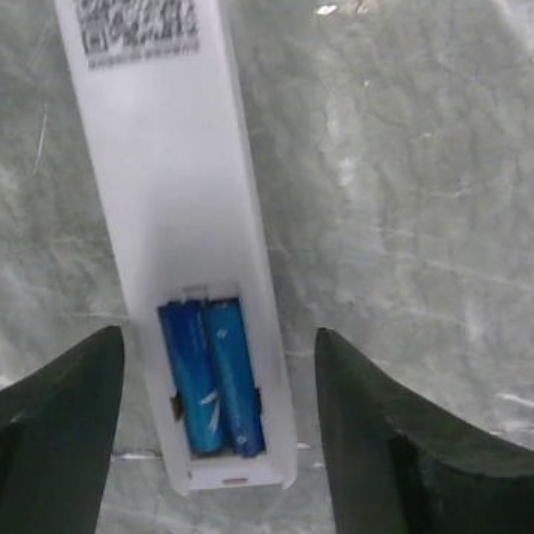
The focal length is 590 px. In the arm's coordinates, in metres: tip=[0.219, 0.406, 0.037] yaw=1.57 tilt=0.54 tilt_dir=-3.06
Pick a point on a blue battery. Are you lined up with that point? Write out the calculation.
Blue battery: at (220, 314)
Where the gripper would land: (215, 343)
Gap right in the picture ≈ 0.001 m
Gap up in the picture ≈ 0.009 m
Picture right, in the arm's axes = (cos(yaw), sin(yaw)) = (cos(1.57), sin(1.57)) = (0.001, 1.000)
Picture up, in the arm's axes = (-sin(yaw), cos(yaw)) = (-1.000, 0.001)
Move = gap right × picture right + gap up × picture up = 0.001 × (0.001, 1.000) + 0.009 × (-1.000, 0.001) = (-0.009, 0.001) m
Target = tip + move = (0.219, 0.406) + (-0.009, 0.001) = (0.210, 0.407) m
Distance to move = √((-0.009)² + 0.001²) = 0.009 m
Lined up (within 0.02 m)? 0.009 < 0.02, so yes
